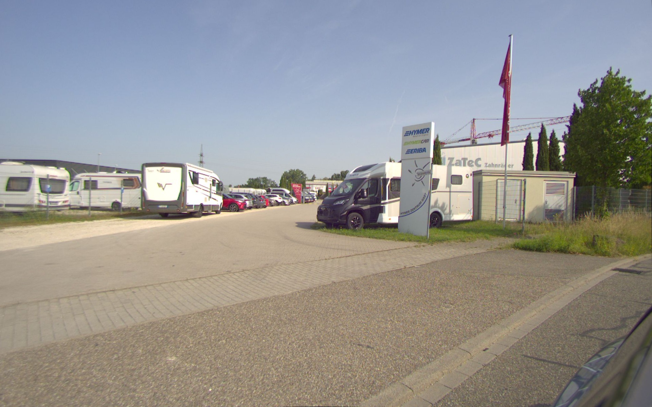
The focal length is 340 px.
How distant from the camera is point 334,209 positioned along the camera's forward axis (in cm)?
1294

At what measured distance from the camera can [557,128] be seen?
3111 cm

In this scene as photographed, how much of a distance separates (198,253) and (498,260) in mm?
6712

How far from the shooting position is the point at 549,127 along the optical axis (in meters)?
29.3

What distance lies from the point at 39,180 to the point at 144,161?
15.5 feet

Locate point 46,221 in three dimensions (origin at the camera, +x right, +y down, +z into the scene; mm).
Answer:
(-11730, 912, 14350)

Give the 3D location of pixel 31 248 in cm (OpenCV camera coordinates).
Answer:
(-667, 109, 775)

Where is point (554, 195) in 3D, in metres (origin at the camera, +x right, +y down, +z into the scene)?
(12.45, -0.23, 18.03)

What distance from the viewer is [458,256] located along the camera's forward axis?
8.04 meters

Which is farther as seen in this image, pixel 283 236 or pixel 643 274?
pixel 283 236

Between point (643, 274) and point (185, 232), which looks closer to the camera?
point (643, 274)

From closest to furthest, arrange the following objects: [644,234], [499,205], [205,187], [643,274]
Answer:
[643,274] < [644,234] < [499,205] < [205,187]

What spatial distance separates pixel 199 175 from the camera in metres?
19.3

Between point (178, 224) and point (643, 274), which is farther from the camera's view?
point (178, 224)

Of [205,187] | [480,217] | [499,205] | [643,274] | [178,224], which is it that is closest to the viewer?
[643,274]

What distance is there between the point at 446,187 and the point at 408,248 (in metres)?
7.06

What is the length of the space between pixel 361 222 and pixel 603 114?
28.9ft

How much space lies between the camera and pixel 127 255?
698 cm

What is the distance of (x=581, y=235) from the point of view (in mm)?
10564

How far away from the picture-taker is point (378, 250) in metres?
8.49

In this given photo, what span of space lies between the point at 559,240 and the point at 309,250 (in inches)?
293

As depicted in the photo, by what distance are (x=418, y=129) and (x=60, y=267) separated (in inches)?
434

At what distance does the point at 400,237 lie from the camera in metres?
10.6
